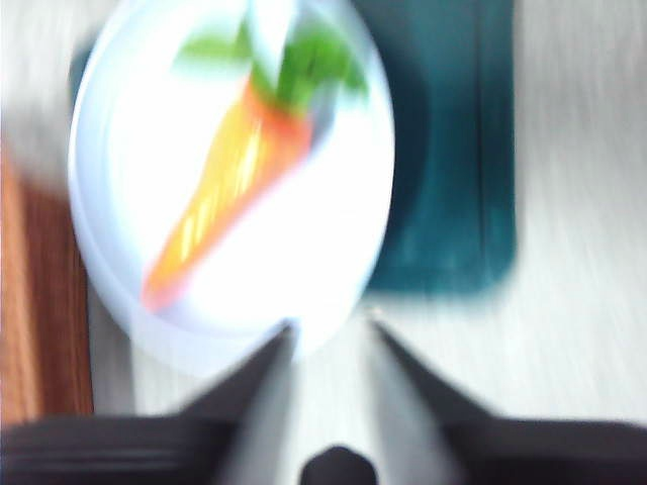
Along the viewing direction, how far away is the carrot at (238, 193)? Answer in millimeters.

208 mm

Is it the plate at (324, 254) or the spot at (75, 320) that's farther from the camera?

the spot at (75, 320)

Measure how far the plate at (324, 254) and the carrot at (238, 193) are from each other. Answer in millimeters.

50 mm

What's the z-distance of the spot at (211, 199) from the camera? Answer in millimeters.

212 mm

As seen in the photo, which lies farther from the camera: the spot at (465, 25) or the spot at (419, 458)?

the spot at (465, 25)

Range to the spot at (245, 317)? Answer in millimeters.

242 mm

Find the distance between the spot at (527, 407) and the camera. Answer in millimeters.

197 mm

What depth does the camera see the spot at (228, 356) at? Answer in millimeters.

235 mm

